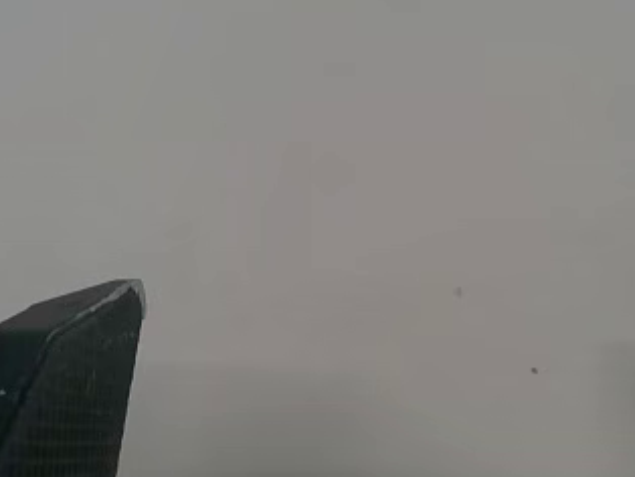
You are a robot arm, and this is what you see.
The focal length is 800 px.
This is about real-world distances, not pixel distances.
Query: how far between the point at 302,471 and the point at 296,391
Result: about 1.4 centimetres
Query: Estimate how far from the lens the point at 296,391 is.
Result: about 12.2 centimetres
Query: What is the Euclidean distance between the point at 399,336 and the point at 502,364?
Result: about 1.7 centimetres
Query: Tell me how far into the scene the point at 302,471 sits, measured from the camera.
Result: about 11.2 centimetres
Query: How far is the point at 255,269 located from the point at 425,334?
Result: about 3.2 centimetres
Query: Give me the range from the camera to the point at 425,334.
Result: about 12.9 centimetres
